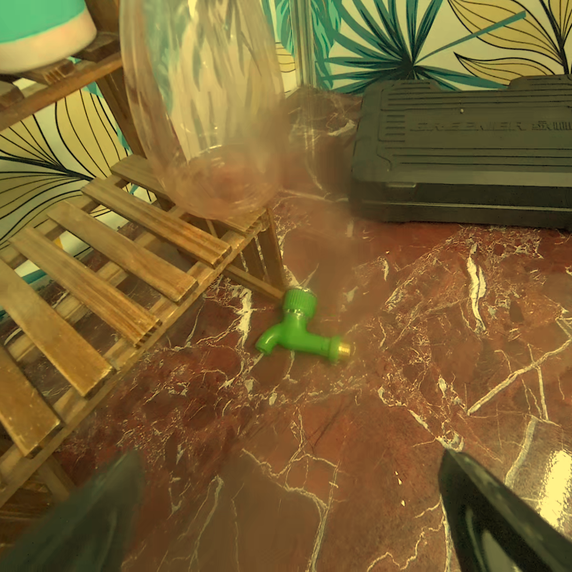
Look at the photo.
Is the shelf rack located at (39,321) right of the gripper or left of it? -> left
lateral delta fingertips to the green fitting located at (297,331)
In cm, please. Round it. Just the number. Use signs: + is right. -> 1
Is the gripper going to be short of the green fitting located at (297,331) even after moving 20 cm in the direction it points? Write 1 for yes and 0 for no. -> 1
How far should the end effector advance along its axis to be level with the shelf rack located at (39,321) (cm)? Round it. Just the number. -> 15
